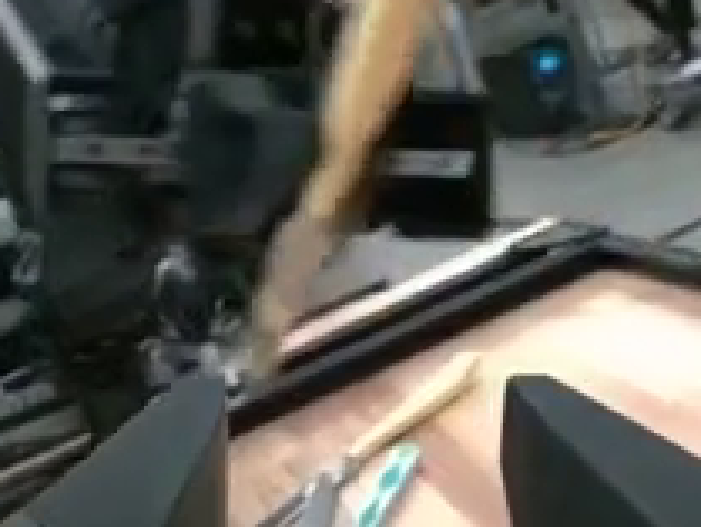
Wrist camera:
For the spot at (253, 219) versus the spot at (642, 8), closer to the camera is the spot at (253, 219).
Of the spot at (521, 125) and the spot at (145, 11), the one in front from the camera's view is the spot at (145, 11).
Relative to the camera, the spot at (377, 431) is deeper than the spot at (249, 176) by 28.0 cm.
